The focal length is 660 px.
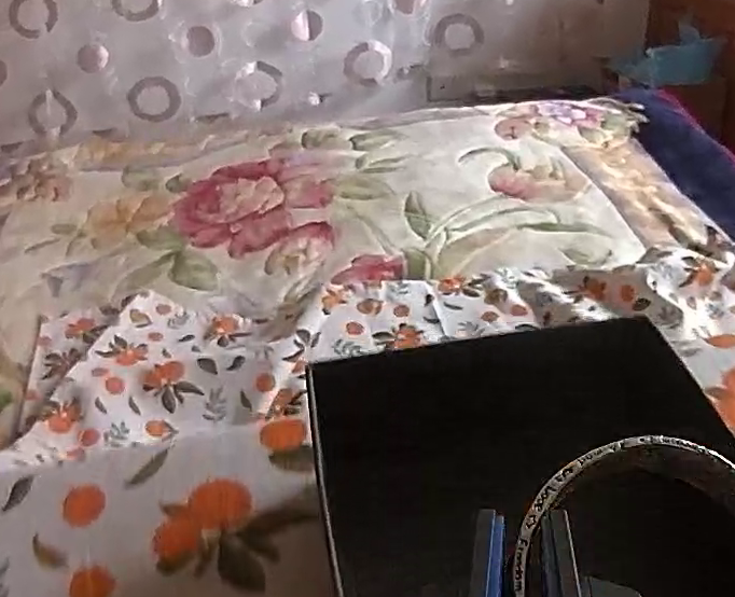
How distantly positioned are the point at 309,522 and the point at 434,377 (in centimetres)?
7.4

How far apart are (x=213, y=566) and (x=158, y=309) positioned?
0.635m

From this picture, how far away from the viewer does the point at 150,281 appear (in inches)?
35.05

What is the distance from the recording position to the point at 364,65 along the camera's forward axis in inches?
77.27

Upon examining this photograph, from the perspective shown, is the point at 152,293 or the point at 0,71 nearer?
the point at 152,293

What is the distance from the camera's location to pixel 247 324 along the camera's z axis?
0.789m

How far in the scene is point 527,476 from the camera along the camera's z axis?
0.748 feet

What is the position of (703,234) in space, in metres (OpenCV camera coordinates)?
(0.487, -0.103, 0.885)

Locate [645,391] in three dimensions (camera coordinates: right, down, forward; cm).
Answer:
(9.9, 3.3, 22.2)

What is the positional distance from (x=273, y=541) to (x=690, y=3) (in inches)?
81.43

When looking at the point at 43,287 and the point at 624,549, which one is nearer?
the point at 624,549

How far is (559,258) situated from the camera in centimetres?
85.7

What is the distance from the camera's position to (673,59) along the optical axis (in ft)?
5.252

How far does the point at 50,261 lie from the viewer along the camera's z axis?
941 mm

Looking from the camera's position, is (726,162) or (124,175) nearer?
(726,162)

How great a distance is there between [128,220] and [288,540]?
0.920 metres

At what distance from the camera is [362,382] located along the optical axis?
22.5 centimetres

